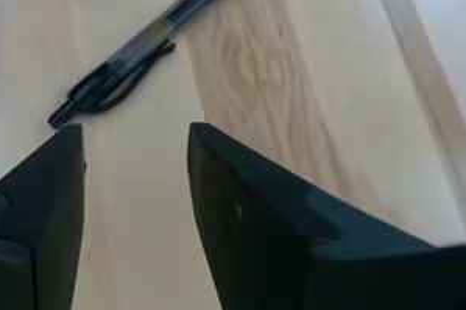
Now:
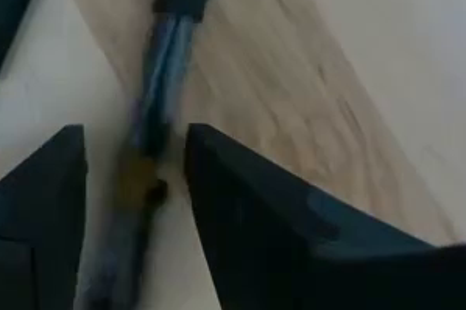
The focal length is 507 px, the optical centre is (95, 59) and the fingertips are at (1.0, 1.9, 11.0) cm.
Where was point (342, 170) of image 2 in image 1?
[279, 85]
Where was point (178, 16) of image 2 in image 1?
out of view
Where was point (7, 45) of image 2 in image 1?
out of view
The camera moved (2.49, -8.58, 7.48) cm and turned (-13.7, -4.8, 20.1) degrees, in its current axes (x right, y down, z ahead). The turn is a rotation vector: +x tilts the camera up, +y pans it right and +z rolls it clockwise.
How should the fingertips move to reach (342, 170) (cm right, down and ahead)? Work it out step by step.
Match in image 1: (279, 85)
Lens distortion: small
Corrected for the turn = (279, 85) rotated by (13.7, 4.8, -20.1) degrees = (311, -114)
Parallax in y = -114 - 170 = -284 px
Pixels from centre = -114 - 59 = -173 px
Depth = (focal length * move down - pixels from centre * move ahead) / parallax = (507 * (-8.58) - (-173) * 7.48) / (-284) = (-4350.06 - (-1294.04)) / (-284) = -3056.02 / (-284) = 10.8 cm
Right of the camera = (x - centre x) * depth / focal length = (342 - 95) * 10.8 / 507 = 5.3 cm
Down from the camera = (y - centre y) * depth / focal length = (170 - 59) * 10.8 / 507 = 2.4 cm
Offset = (right, down, depth) - fingertips = (5.3, 2.4, 10.8) - (1.0, 1.9, 11.0) = (4.3, 0.5, -0.2) cm
Would closing now pinch that exact spot? maybe
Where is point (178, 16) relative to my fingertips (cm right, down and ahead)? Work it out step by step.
Match in image 1: out of view, so can't triangulate
Depth by eye ~ 10.8 cm
Right of the camera = (x - centre x) * depth / focal length = (178 - 95) * 10.8 / 507 = 1.8 cm
Down from the camera = (y - centre y) * depth / focal length = (16 - 59) * 10.8 / 507 = -0.9 cm
Offset = (right, down, depth) - fingertips = (1.8, -0.9, 10.8) - (1.0, 1.9, 11.0) = (0.8, -2.8, -0.2) cm
Would closing now pinch that exact spot? no
